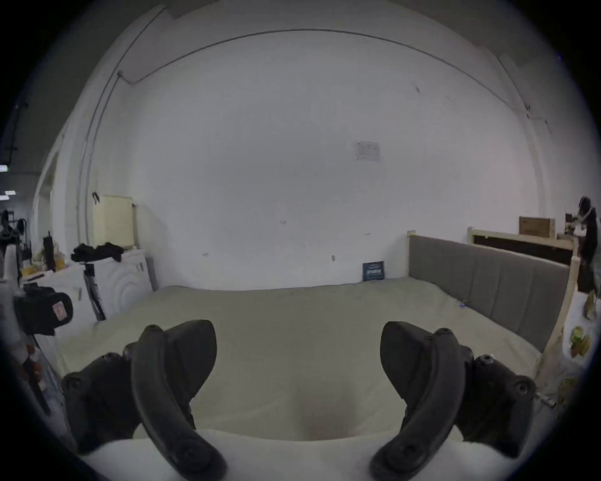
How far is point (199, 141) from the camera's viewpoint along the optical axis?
1.17m

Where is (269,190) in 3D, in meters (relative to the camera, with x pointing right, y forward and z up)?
(-0.224, 1.213, 0.358)

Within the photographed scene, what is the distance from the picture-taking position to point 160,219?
1.23 metres

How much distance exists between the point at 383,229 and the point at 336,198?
426 millimetres

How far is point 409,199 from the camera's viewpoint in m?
1.22

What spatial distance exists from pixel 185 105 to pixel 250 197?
122.0 centimetres

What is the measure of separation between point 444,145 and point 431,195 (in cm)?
57.2

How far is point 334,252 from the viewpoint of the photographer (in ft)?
4.11

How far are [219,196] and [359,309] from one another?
119.5 cm

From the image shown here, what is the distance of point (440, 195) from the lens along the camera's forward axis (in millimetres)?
1208

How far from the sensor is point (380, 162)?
46.87 inches

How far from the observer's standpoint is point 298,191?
47.83 inches

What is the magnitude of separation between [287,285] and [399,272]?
88.4 cm

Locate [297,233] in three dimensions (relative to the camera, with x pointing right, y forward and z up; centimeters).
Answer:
(-2.0, 124.1, 5.1)

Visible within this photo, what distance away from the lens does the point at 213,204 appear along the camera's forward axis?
1.22 metres

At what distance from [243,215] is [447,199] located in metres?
1.73

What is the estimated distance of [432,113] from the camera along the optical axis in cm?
111.9

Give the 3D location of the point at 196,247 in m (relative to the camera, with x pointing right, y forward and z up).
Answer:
(-0.822, 1.254, -0.051)
